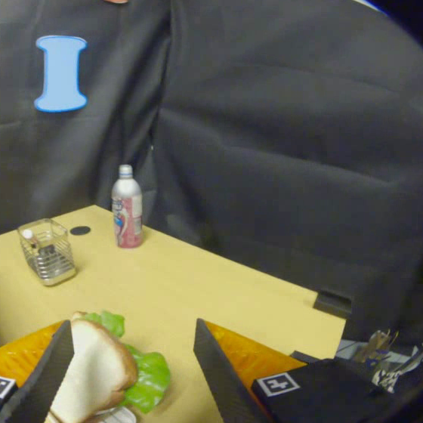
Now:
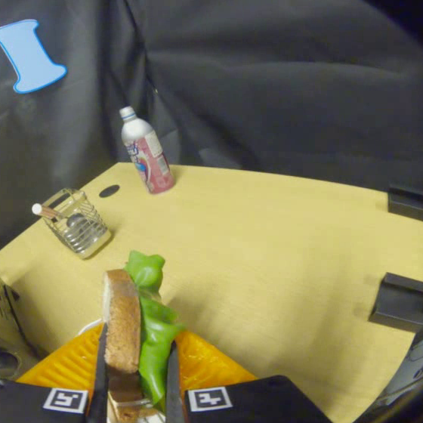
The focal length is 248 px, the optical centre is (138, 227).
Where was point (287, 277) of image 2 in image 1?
hidden
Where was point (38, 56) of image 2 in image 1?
[70, 79]
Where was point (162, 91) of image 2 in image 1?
[157, 150]
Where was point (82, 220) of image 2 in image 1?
[51, 251]
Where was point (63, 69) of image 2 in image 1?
[83, 101]
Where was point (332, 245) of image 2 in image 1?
[259, 324]
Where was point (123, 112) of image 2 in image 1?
[123, 168]
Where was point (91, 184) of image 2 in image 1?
[64, 218]
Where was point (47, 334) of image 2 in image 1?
out of view
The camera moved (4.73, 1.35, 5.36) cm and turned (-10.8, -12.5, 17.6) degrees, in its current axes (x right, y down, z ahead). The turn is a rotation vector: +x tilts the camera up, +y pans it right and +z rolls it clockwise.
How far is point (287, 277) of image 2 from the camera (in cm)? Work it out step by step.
Match in image 1: hidden, so can't triangulate
Estimated depth ≈ 24.1 cm
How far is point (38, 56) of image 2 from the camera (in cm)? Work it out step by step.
Match in image 1: (70, 79)
Lens distortion: too large to triangulate
Estimated depth ≈ 51.9 cm
